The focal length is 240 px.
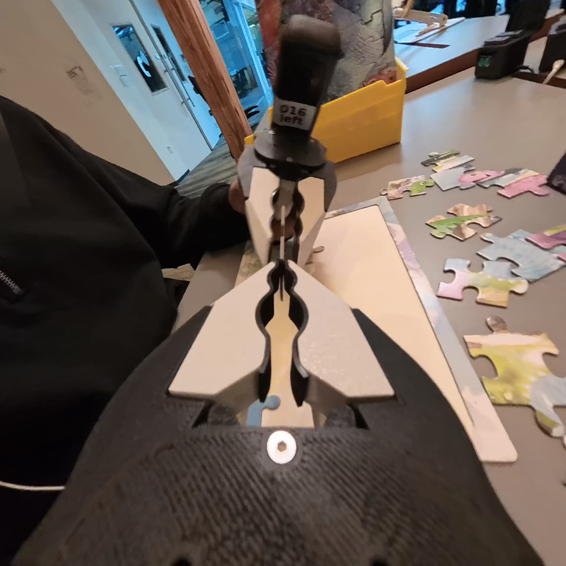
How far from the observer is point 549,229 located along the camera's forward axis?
8.04 inches

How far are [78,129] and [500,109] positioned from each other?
4315 mm

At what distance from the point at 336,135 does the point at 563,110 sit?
0.980 ft

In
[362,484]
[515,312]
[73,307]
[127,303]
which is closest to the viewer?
[362,484]

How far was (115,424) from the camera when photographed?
57 millimetres

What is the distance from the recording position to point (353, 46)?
0.39 metres

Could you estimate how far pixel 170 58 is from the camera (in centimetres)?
396.5

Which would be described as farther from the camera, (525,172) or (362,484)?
(525,172)

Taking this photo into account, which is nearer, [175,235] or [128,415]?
[128,415]

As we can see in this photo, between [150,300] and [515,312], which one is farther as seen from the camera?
[150,300]

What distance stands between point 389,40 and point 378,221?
1.035ft

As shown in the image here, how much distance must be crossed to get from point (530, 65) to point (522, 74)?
0.03 metres

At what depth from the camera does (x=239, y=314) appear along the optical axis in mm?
91

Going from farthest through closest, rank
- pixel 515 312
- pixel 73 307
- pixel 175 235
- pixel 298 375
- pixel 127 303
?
pixel 175 235
pixel 127 303
pixel 73 307
pixel 515 312
pixel 298 375

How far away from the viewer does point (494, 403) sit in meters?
0.14

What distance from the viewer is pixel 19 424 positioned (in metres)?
0.19

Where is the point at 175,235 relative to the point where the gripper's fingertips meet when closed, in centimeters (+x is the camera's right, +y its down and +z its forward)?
(-19.3, -7.1, 27.4)

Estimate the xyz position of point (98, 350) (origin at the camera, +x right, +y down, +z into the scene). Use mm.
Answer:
(-191, 70, 245)

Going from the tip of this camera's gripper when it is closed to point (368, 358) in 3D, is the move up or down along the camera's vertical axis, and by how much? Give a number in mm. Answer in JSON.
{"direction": "down", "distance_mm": 38}

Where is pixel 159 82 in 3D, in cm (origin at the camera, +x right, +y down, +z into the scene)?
(-196.2, -318.9, 378.6)

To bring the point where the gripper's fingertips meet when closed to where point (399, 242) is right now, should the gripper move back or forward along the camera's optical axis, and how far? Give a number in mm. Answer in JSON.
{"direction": "forward", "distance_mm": 109}

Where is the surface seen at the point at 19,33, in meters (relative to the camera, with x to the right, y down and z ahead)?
(-2.758, -2.610, 2.484)

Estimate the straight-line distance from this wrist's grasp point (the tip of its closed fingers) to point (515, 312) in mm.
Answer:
175

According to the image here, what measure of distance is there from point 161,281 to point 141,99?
14.418 feet

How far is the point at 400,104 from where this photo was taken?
382 millimetres

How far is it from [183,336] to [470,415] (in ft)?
0.56

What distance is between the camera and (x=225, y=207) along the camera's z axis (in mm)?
365
